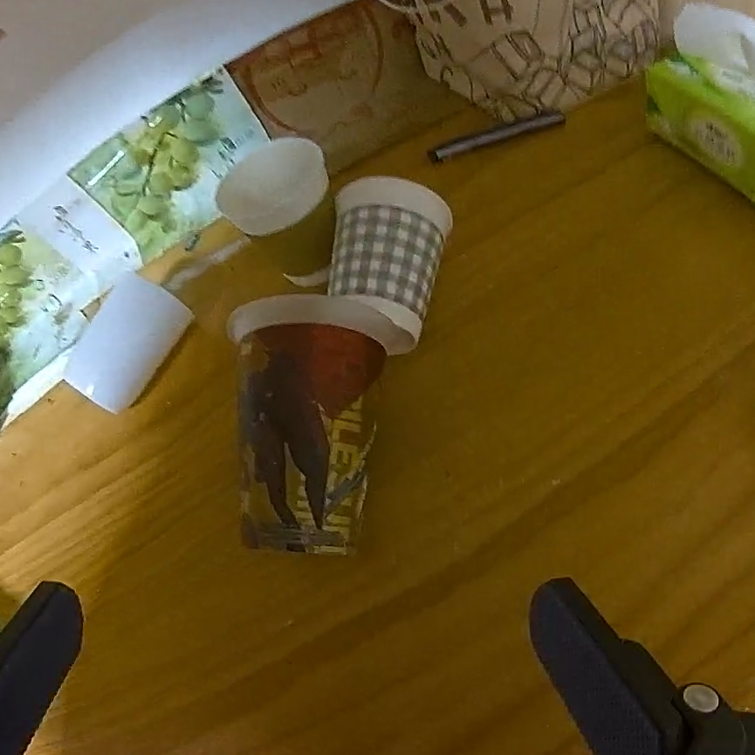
<question>If this image were mirrored top-to-bottom, would the plain white cup at <136, 326> then be to the right or left of the tall paper cup at <311, 358>?</question>
<answer>Left</answer>
<question>If the camera had to face the plain white cup at <136, 326> squarely, which way would it rotate, left or right?</question>
<answer>Left</answer>
